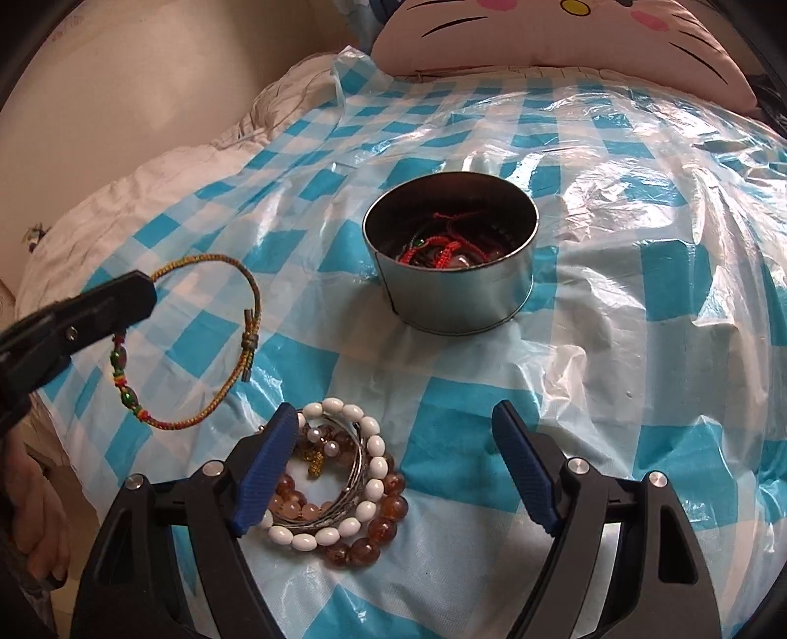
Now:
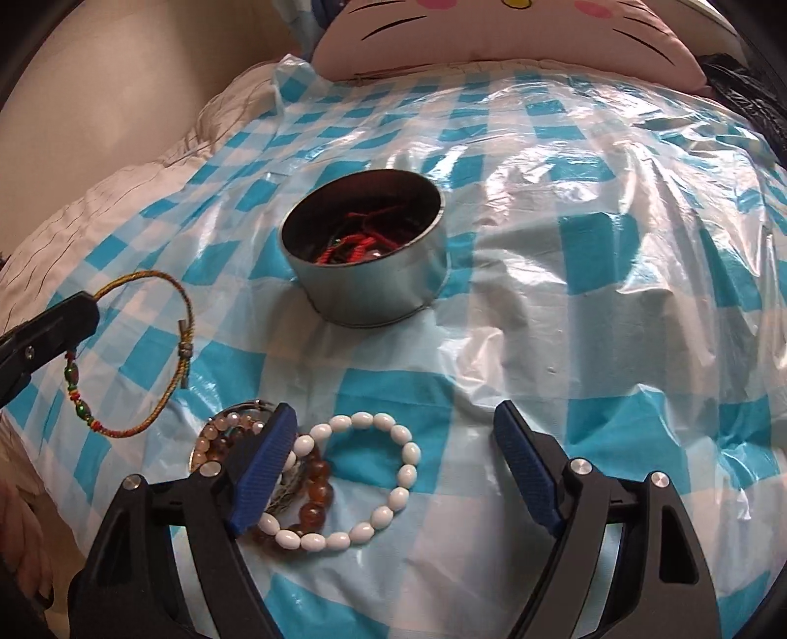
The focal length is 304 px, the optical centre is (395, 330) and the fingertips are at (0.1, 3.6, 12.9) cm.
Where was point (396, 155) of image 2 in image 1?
[472, 157]
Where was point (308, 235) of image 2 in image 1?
[388, 231]
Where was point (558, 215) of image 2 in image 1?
[638, 238]
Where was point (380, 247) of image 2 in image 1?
[466, 252]
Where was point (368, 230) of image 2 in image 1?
[452, 233]
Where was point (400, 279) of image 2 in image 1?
[492, 290]
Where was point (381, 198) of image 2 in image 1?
[464, 201]
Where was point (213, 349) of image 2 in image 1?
[277, 342]
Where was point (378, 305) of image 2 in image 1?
[467, 314]
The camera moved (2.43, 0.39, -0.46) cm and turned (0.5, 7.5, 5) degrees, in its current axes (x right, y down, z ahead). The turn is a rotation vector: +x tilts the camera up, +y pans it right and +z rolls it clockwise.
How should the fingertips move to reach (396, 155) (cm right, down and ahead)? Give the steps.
Match in image 1: (472, 157)
Lens distortion: too large to triangulate
Depth ≈ 26.3 cm
Right of the camera ≈ 0.1 cm
Down from the camera ≈ -17.2 cm
Offset = (right, down, depth) − fingertips = (0.1, -17.2, 26.3) − (0.1, 3.6, 12.9) = (0.0, -20.8, 13.4) cm
Would closing now pinch that exact spot? no
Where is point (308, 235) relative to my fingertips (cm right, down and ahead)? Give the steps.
Match in image 1: (388, 231)
Lens distortion: too large to triangulate
Depth ≈ 18.8 cm
Right of the camera ≈ -5.7 cm
Down from the camera ≈ -6.3 cm
Offset = (right, down, depth) − fingertips = (-5.7, -6.3, 18.8) − (0.1, 3.6, 12.9) = (-5.8, -9.9, 5.9) cm
Would closing now pinch that exact spot? no
